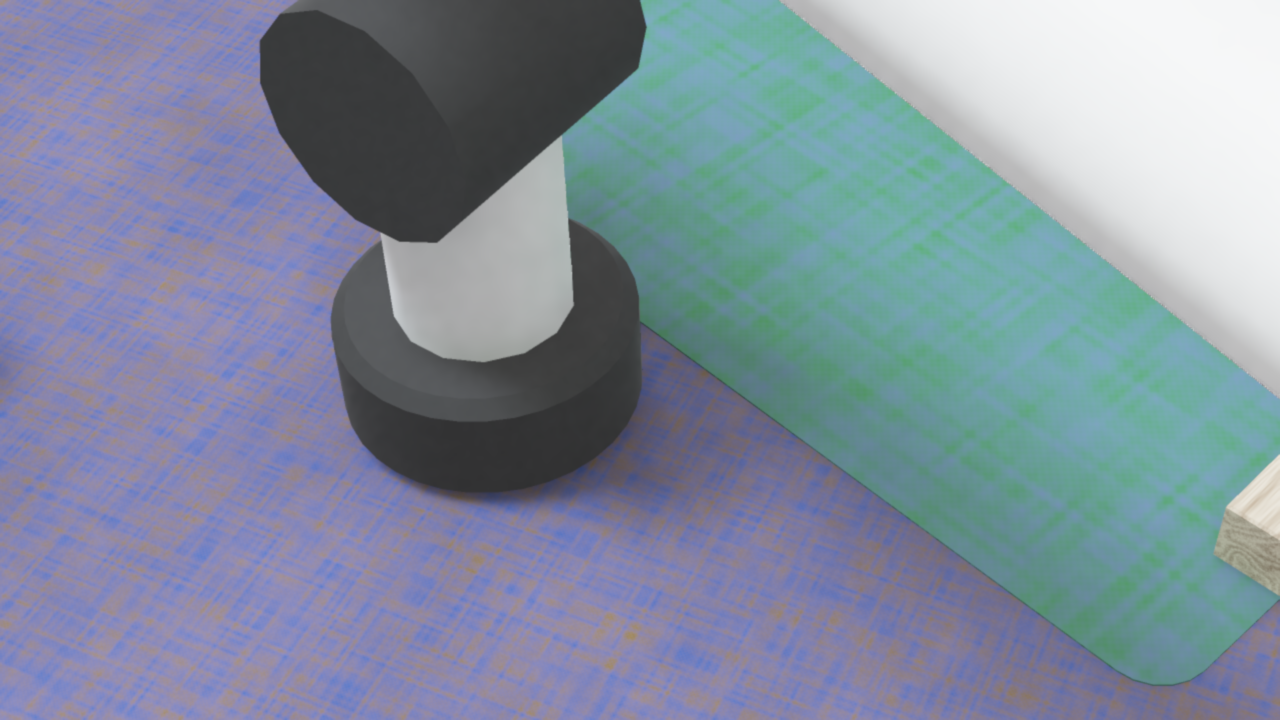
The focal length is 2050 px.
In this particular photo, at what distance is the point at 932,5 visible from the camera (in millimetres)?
275

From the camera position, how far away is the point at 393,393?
509mm

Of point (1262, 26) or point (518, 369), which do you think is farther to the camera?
point (518, 369)

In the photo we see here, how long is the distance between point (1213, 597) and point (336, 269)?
0.847ft

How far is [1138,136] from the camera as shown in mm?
260

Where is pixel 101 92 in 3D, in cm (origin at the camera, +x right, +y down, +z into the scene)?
(-17.1, -8.5, 65.0)

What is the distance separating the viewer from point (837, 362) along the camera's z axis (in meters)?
0.557

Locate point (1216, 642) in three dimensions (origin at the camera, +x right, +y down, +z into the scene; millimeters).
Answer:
(137, 67, 488)

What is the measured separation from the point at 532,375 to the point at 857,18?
0.774ft

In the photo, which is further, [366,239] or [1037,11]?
[366,239]

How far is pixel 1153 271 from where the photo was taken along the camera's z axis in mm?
268

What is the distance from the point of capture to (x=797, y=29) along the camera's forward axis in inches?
26.01

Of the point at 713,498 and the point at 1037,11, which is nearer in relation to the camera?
the point at 1037,11

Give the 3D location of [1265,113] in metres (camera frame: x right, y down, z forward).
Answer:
(0.077, -0.030, 0.252)

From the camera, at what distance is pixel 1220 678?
482 mm

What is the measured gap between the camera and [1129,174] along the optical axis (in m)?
0.262

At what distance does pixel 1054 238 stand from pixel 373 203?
21.5 cm

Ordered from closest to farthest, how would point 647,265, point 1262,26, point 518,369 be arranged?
1. point 1262,26
2. point 518,369
3. point 647,265

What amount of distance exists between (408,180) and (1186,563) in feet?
0.698

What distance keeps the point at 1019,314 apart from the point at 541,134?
169mm

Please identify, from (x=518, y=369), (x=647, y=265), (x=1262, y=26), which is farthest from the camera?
(x=647, y=265)

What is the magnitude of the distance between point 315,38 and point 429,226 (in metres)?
0.049

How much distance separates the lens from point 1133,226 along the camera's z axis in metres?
0.265
